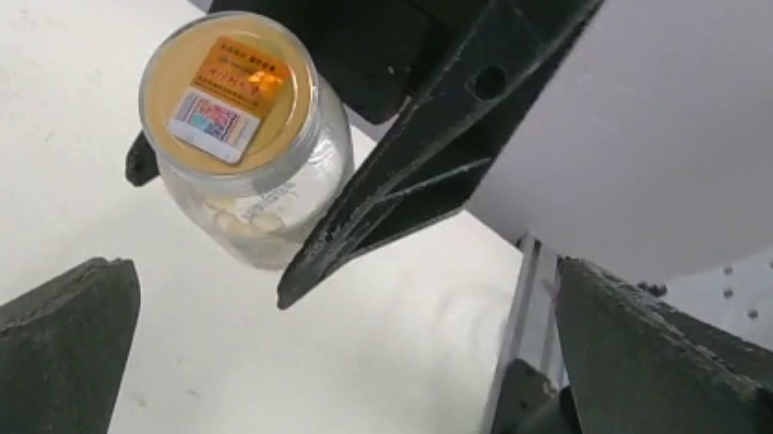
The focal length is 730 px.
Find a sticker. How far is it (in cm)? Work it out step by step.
Position in the image: (239, 80)
Edge pixels: (200, 149), (258, 50)
Span in pixels = sqrt((258 - 200)^2 + (149 - 50)^2) = 115 px
True span ≈ 2.5 cm
Depth = focal length * true span / span in pixels = 730 * 2.5 / 115 = 15.9 cm
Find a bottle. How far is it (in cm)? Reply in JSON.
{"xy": [248, 133], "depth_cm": 15.4}
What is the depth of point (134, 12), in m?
0.64
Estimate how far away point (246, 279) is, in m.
0.47
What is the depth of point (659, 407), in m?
0.10
